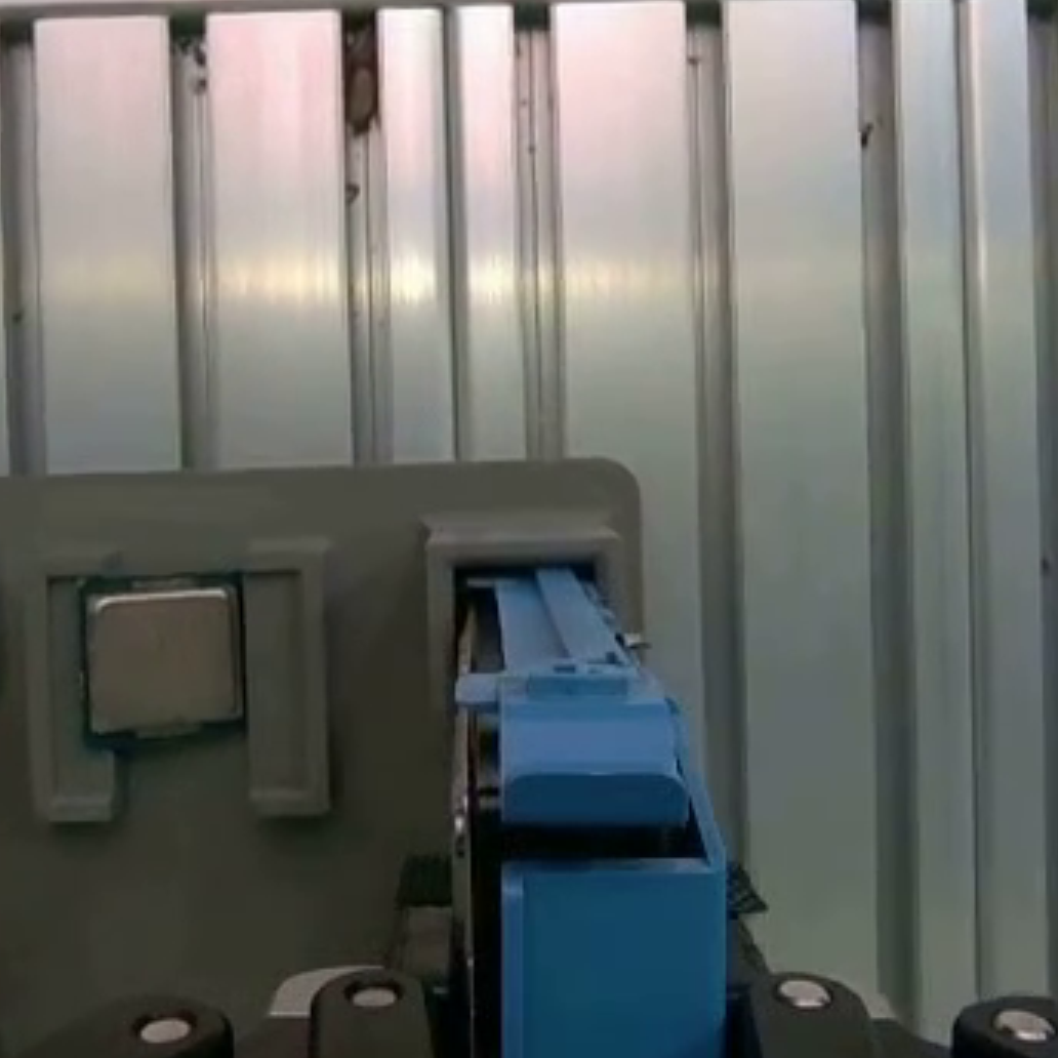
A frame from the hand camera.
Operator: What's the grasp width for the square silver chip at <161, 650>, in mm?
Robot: Probably around 32 mm.
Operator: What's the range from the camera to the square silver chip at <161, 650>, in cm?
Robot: 27 cm from the camera.
